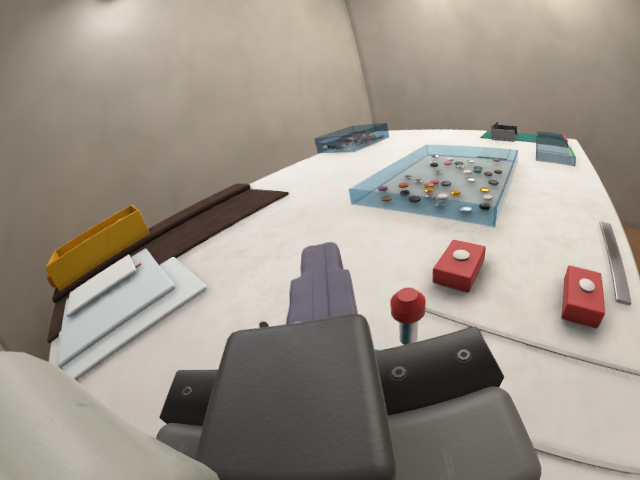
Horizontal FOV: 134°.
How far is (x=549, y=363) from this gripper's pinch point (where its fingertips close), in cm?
28.4

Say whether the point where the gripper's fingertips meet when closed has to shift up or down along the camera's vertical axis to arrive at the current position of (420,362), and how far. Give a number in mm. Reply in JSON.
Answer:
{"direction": "down", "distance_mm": 17}

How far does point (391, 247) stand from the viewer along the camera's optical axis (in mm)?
491

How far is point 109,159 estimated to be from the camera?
1.08 m

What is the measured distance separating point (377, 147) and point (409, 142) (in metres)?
0.17

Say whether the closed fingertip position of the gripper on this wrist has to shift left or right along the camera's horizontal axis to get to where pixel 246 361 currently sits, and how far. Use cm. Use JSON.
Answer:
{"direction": "left", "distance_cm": 1.7}

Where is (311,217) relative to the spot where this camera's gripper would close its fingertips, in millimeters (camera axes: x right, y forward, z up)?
(-24, 537, 71)

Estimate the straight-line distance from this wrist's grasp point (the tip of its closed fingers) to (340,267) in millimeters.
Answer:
28

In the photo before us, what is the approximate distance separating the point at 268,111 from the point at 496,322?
5.990 feet

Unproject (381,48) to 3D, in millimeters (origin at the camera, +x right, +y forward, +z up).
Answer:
(561, 2028, 1748)

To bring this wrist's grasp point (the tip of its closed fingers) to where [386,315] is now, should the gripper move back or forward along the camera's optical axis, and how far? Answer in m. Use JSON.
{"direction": "forward", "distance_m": 0.192}

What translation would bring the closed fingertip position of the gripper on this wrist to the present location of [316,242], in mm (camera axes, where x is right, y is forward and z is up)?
(-10, 415, 9)

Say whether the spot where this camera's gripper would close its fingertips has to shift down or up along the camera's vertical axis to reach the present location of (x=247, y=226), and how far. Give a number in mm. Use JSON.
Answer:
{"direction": "up", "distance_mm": 52}

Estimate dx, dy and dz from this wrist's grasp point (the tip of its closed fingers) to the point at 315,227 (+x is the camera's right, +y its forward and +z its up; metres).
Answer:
(-0.013, 0.480, 0.043)

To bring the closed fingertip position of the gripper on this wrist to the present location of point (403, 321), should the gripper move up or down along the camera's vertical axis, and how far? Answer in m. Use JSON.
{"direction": "down", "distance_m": 0.047}

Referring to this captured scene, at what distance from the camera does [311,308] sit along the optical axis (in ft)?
0.34

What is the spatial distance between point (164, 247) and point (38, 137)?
1046mm

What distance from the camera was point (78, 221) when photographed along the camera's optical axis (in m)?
1.01

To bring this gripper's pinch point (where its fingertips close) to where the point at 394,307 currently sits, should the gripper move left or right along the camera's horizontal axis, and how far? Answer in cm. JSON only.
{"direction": "right", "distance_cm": 5.3}

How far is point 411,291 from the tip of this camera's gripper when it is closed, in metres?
0.08
